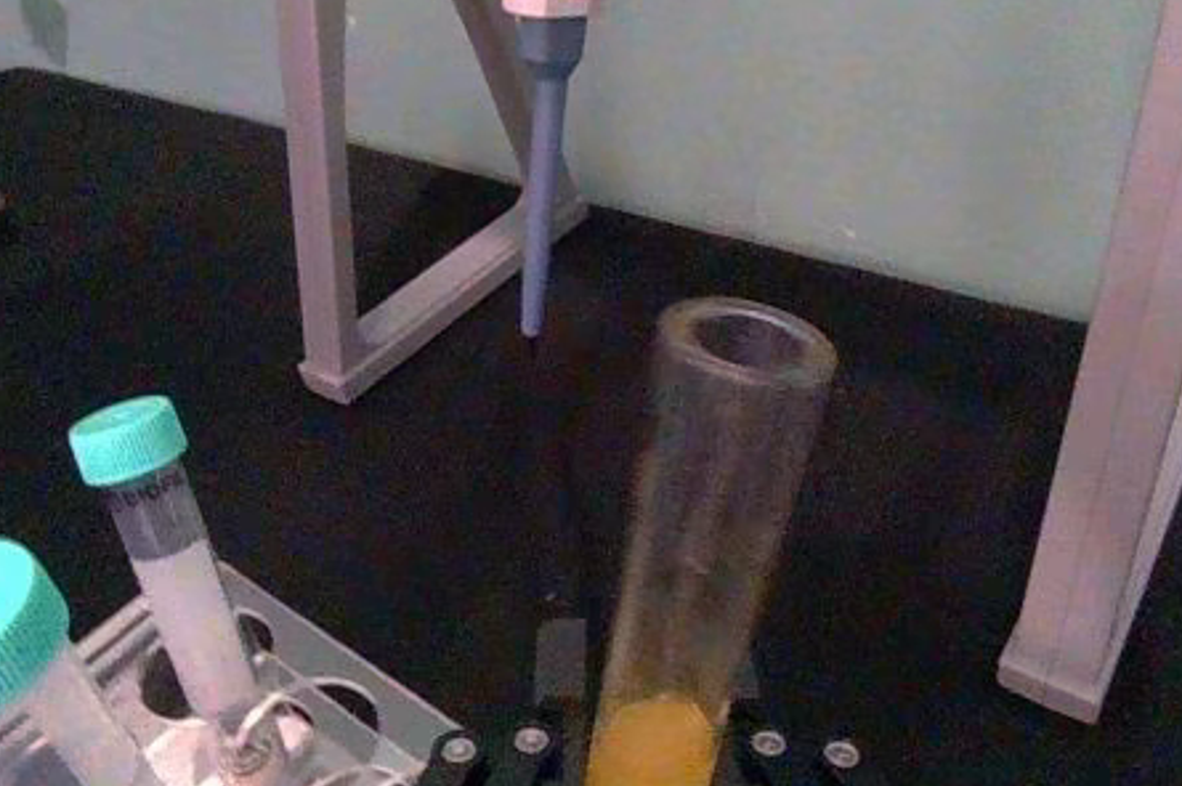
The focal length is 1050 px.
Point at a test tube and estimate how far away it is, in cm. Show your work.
Location: (131, 442)
Edges: (113, 404), (260, 772)
Apparent size = √((260 - 113)² + (772 - 404)²) = 396 px
Physical size ≈ 8.5 cm
Distance = focal length · physical size / apparent size = 1050 · 8.5 / 396 = 22.5 cm
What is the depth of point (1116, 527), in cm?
24.9
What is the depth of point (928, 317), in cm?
42.1
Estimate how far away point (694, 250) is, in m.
0.483
